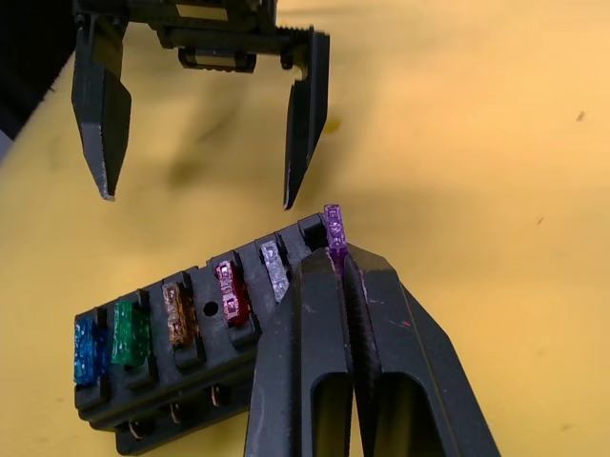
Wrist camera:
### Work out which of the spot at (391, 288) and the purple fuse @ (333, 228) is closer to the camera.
spot at (391, 288)

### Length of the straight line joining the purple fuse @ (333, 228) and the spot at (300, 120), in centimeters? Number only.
6.7

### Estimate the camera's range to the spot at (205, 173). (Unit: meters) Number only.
0.181

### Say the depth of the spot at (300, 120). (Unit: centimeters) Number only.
15.7

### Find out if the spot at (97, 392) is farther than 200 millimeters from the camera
no

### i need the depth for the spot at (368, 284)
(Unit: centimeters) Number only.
7.4

